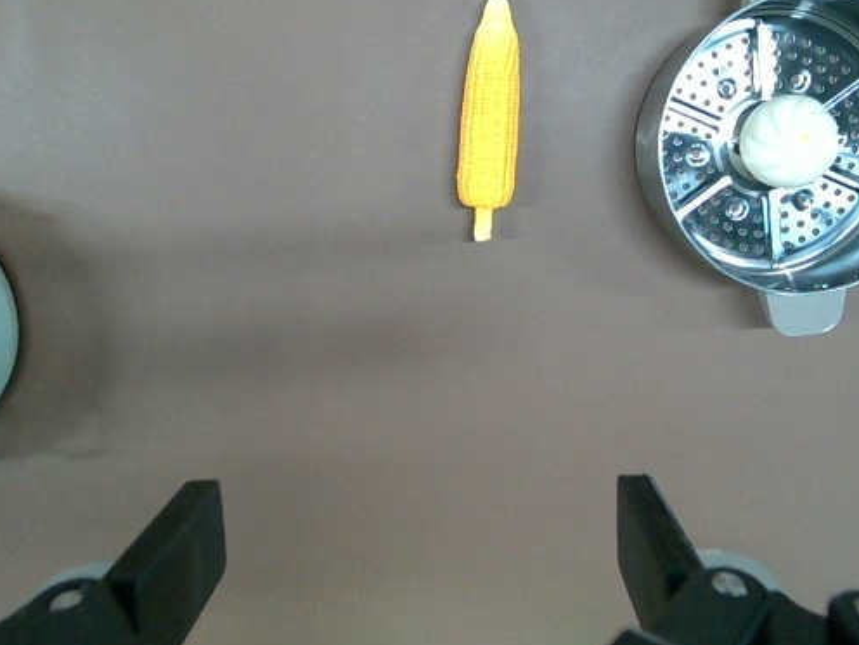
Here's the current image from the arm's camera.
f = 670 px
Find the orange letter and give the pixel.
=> No orange letter visible
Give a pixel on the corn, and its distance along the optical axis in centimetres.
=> (490, 120), 55 centimetres
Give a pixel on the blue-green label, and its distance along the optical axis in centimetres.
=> Not in the image
